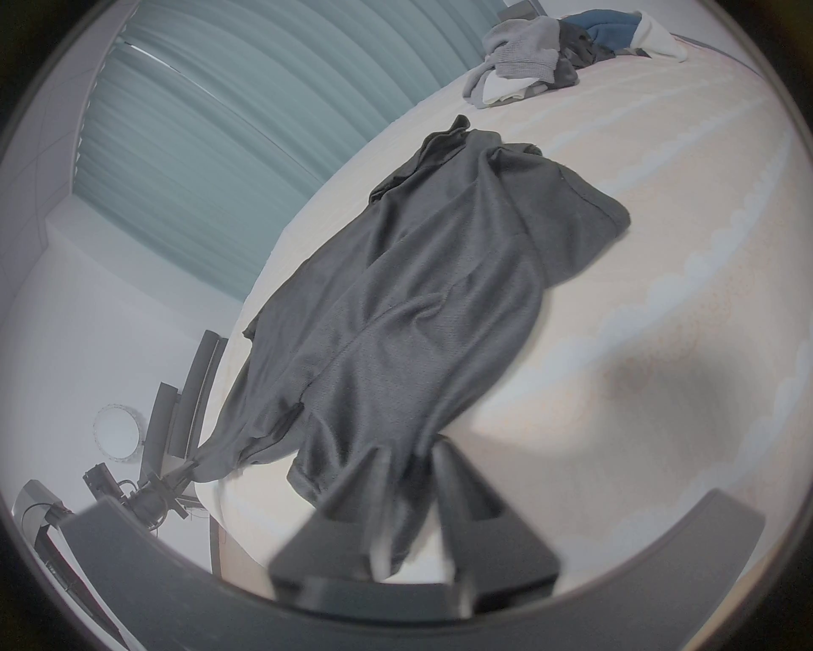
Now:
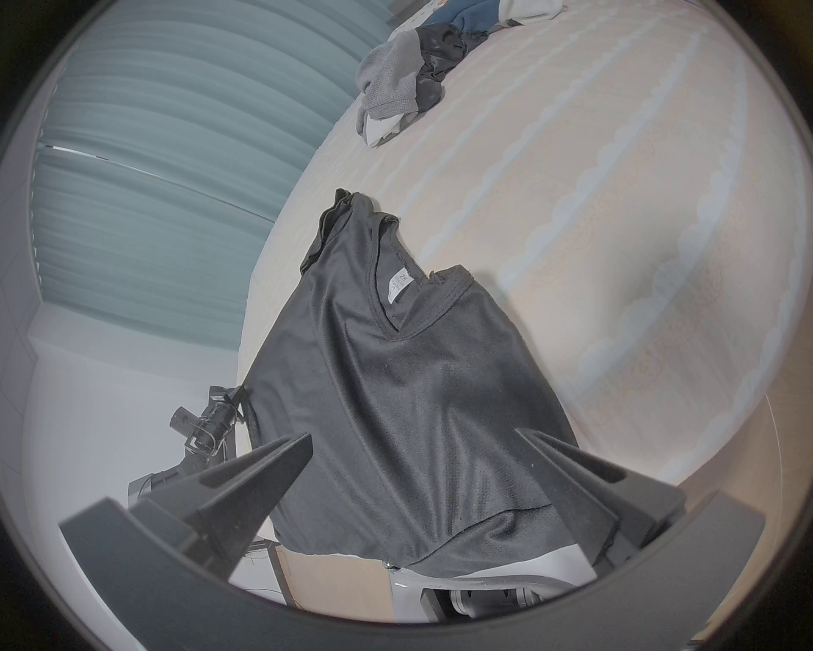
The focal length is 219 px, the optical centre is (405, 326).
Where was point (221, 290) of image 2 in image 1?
[246, 237]
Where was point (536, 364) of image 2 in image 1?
moved
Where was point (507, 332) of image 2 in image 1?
moved
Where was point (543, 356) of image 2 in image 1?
moved
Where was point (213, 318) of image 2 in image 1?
[230, 262]
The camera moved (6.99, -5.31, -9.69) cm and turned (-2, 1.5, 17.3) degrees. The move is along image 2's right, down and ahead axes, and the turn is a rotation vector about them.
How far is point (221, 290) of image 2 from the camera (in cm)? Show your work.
In image 1: (246, 237)
Lens distortion: too large to triangulate
Depth ≈ 155.9 cm
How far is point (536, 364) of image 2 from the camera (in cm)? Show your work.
In image 1: it moved, so can't triangulate
Depth ≈ 10.8 cm
